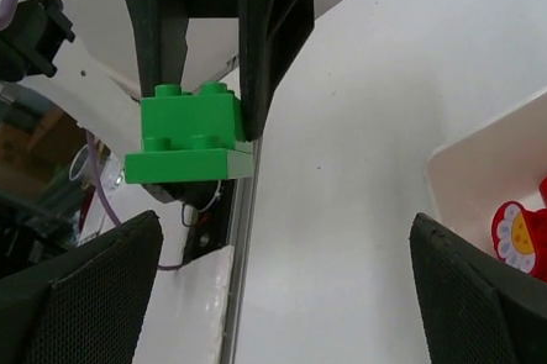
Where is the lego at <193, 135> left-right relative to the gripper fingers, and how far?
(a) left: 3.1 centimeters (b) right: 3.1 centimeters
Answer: (a) left: 3.1 centimeters
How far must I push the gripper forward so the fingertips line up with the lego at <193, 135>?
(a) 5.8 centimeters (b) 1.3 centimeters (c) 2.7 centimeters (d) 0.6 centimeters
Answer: (c) 2.7 centimeters
